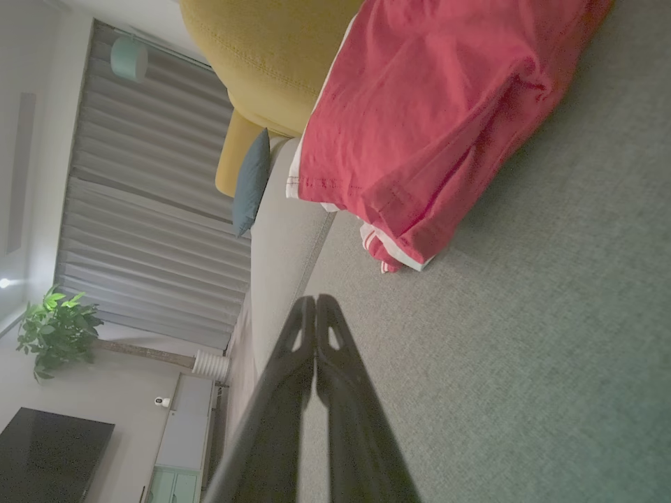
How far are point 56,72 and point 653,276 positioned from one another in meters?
4.219

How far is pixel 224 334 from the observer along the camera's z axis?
4219 mm

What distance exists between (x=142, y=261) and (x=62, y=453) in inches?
79.91

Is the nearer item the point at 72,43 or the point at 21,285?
the point at 72,43

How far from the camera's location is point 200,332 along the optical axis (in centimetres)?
413.8

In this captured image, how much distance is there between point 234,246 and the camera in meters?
3.888

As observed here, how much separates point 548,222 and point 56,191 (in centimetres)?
428.5

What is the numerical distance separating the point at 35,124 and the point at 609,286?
423.7 cm

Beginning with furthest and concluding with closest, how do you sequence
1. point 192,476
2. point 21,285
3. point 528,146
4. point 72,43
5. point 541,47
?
point 21,285 > point 72,43 > point 192,476 > point 528,146 > point 541,47

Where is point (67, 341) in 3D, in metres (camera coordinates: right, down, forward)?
(-2.489, 0.827, 2.946)

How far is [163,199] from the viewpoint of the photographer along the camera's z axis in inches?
141.43

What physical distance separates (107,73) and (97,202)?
49.04 inches

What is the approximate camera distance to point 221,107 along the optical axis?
11.368 ft

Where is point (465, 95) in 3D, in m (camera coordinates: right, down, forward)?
(0.060, -0.073, 0.170)

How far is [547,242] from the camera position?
5.97 inches

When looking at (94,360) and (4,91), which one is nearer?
(4,91)

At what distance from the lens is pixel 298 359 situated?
0.076 m

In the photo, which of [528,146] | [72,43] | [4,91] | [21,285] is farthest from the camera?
[21,285]

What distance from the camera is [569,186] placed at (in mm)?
152

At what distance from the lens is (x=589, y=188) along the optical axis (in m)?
0.144

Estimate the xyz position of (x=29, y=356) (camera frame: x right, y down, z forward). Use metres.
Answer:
(-2.882, 0.980, 2.920)

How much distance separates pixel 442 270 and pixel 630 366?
0.323 feet

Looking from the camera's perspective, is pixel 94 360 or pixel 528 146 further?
pixel 94 360
